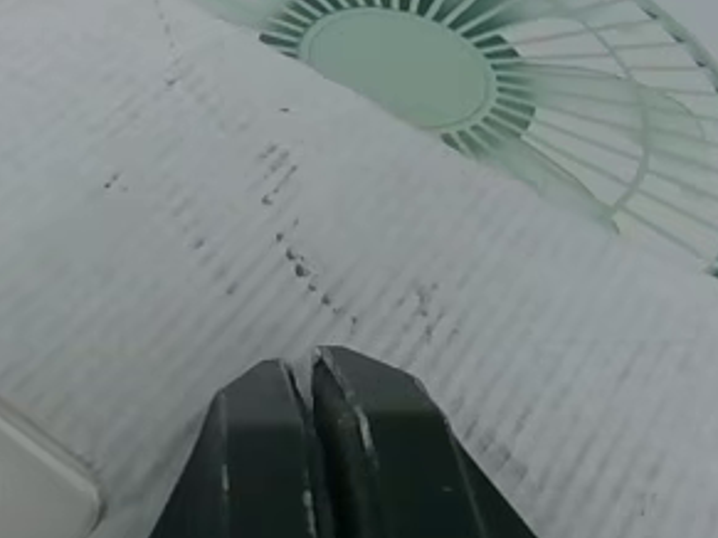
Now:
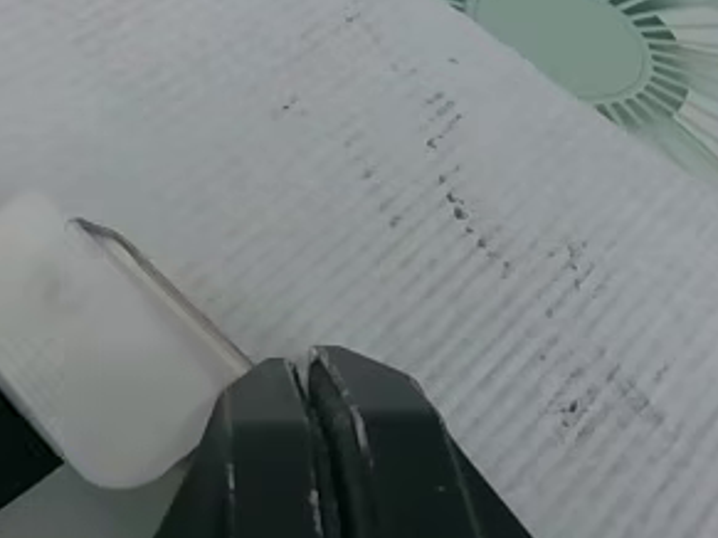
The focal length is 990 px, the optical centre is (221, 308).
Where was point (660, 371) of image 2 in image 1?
[520, 417]
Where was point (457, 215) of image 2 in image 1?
[298, 274]
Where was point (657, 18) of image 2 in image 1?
[499, 36]
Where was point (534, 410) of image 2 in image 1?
hidden
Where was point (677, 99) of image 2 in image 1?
[524, 119]
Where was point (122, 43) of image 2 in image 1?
out of view
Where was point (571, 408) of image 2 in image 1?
hidden
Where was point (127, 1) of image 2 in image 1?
out of view
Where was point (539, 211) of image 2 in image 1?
[382, 262]
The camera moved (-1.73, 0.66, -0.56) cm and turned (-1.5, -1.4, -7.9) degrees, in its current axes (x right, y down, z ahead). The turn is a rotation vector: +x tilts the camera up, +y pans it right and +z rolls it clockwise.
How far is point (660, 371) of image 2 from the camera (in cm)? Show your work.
In image 1: (520, 417)
Lens distortion: small
Corrected for the turn = (520, 417) rotated by (1.5, 1.4, 7.9) degrees = (529, 433)
Disparity in x = 529 - 660 = -131 px
Pixels from centre = 529 - 221 = 308 px
Depth = (focal length · move right - pixels from centre · move ahead) / disparity = (990 · (-1.73) - 308 · (-0.56)) / (-131) = (-1712.7 - (-172.48)) / (-131) = -1540.22 / (-131) = 11.8 cm
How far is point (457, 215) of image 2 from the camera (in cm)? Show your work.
In image 1: (298, 274)
Lens distortion: small
Corrected for the turn = (298, 274) rotated by (1.5, 1.4, 7.9) degrees = (328, 261)
Disparity in x = 328 - 457 = -129 px
Pixels from centre = 328 - 221 = 107 px
Depth = (focal length · move right - pixels from centre · move ahead) / disparity = (990 · (-1.73) - 107 · (-0.56)) / (-129) = (-1712.7 - (-59.92)) / (-129) = -1652.78 / (-129) = 12.8 cm
